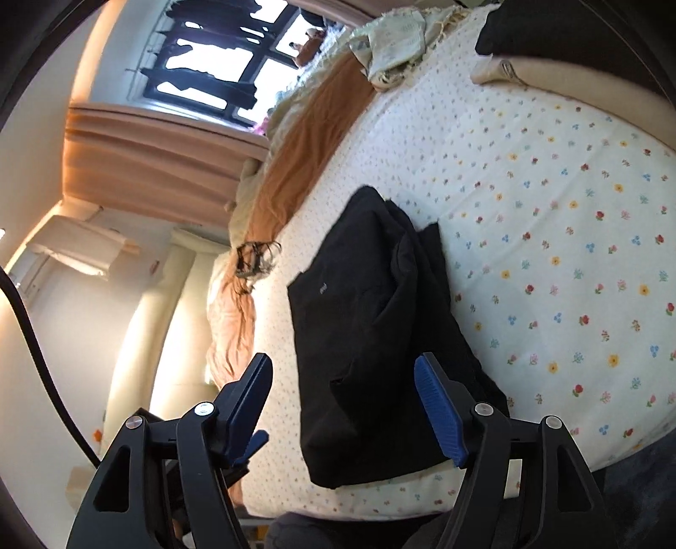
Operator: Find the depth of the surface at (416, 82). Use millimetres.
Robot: approx. 400 mm
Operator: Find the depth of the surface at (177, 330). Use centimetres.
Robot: approx. 128.6 cm
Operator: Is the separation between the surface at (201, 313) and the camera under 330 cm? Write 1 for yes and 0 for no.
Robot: 1
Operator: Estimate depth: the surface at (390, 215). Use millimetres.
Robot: approx. 279 mm
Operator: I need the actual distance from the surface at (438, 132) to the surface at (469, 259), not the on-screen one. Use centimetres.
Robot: approx. 21.9 cm
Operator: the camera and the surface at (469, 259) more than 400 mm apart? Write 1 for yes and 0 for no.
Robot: 0
